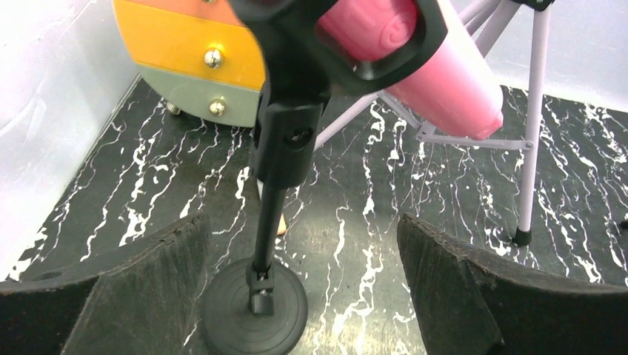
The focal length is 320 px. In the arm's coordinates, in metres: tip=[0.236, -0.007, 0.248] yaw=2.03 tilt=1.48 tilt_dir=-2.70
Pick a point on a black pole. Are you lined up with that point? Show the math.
Black pole: at (269, 221)
Spot straight below the gripper: (303, 218)
Error right in the image ~ -0.015 m
Error up in the image ~ 0.008 m
Image right, in the arm's axes = (cos(yaw), sin(yaw)) = (cos(2.03), sin(2.03)) = (-0.443, 0.896)
Image up, in the arm's axes = (-sin(yaw), cos(yaw)) = (-0.896, -0.443)
Move = error right * image right + error up * image up = -0.015 * (-0.443, 0.896) + 0.008 * (-0.896, -0.443) = (-0.001, -0.017) m
New position = tip + move = (0.236, -0.007) + (-0.001, -0.017) = (0.235, -0.024) m
Length of the move = sqrt((-0.001)**2 + (-0.017)**2) = 0.017 m
Lined up (within 0.02 m)? 0.017 < 0.02, so yes
